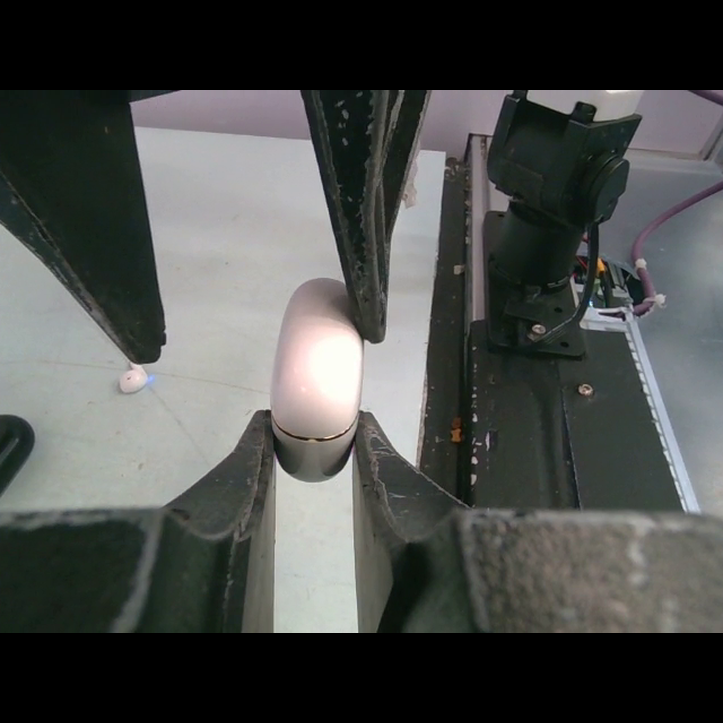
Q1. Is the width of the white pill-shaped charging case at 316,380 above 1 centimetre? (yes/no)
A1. Yes.

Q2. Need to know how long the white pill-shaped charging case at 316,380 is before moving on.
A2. 5.4 centimetres.

